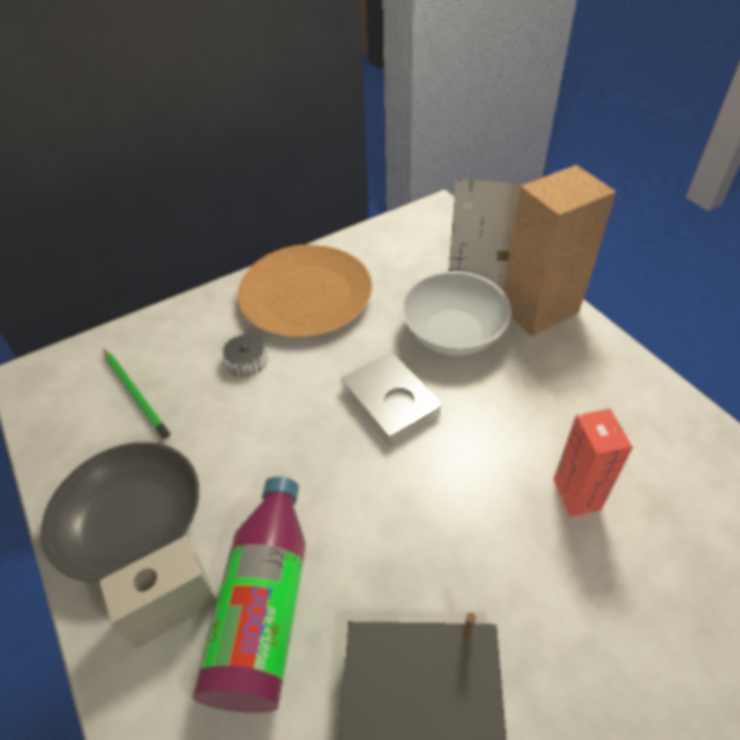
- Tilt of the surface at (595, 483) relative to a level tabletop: 90°
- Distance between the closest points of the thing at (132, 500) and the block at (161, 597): 0.8 cm
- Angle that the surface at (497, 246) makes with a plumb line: 16°
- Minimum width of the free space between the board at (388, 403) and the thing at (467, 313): 2.9 cm
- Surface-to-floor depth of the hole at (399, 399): 0.8 cm
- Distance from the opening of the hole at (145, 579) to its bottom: 2.8 cm
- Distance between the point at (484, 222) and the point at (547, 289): 11.4 cm
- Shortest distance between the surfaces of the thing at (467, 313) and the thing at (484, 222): 2.7 cm
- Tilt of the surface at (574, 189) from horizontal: 0°
